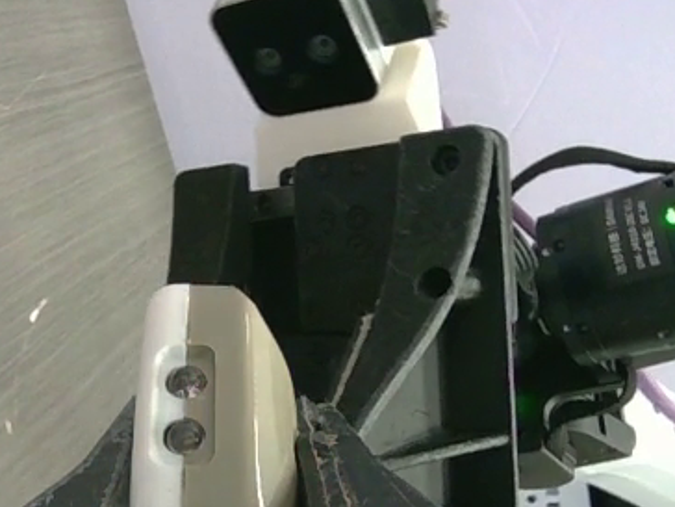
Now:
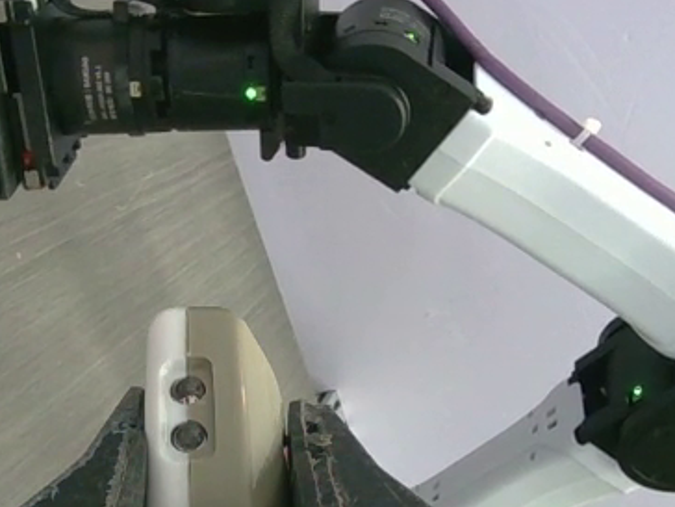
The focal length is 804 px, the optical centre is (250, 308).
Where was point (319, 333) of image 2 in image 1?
hidden
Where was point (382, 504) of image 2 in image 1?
on the gripper
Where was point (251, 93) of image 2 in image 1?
moved
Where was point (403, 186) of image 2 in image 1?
moved
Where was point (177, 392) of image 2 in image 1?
moved
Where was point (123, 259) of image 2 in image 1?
[3, 162]
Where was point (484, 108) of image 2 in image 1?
moved
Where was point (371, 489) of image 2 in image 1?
on the gripper
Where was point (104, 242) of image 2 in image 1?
out of view
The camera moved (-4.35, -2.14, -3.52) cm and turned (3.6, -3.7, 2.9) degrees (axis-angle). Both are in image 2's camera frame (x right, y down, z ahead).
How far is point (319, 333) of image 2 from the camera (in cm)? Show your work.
In image 1: hidden, so can't triangulate
Estimated depth ≈ 91.1 cm
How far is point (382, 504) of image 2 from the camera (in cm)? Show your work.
In image 1: it moves with the camera, so can't triangulate
Estimated depth ≈ 9.0 cm
